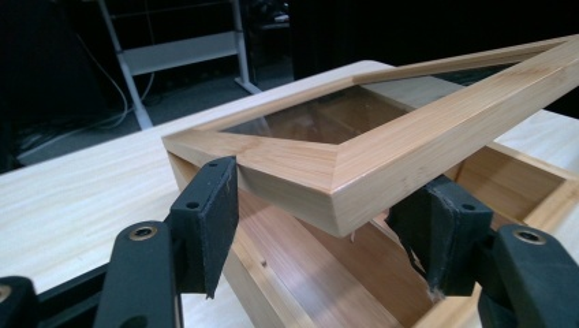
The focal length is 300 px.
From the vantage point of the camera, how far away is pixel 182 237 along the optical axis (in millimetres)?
70

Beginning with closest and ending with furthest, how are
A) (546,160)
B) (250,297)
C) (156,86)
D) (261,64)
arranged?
(250,297)
(546,160)
(156,86)
(261,64)

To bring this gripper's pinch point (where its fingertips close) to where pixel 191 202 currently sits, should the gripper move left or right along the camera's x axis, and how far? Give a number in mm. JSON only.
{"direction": "left", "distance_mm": 33}

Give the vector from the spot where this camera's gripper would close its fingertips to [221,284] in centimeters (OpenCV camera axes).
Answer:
(-6.3, 8.8, 11.9)

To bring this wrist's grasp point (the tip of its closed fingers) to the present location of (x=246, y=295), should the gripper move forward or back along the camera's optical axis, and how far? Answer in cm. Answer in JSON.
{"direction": "forward", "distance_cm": 7.3}

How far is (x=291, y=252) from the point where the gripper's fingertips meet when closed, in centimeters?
15.8

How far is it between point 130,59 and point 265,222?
5.990 feet

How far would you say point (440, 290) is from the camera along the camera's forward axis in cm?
7.3

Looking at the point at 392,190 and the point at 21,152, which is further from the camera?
the point at 21,152

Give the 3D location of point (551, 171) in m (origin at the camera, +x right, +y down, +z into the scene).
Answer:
(0.188, 0.005, 0.211)

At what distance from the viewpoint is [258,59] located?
8.287 ft

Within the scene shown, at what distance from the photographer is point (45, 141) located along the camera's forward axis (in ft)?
5.442

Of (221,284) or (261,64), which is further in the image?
(261,64)

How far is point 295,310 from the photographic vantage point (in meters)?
0.137

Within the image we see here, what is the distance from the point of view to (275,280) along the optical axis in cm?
15.0

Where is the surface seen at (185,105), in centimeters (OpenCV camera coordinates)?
(-70.3, -39.2, 198.8)

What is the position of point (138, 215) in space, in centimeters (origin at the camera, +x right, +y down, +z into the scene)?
(-15.3, 5.2, 30.0)

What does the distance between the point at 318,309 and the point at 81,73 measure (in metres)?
1.804

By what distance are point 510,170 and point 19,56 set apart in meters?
2.020

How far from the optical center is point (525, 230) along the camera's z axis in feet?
0.210

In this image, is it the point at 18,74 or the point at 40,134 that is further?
the point at 40,134

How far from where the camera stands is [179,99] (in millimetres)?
2074

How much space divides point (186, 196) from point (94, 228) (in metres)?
0.273

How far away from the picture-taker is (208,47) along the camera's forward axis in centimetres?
194.9

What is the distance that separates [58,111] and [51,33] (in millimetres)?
448

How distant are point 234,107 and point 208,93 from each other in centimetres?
177.3

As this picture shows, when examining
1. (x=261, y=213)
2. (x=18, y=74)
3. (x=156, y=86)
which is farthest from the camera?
(x=156, y=86)
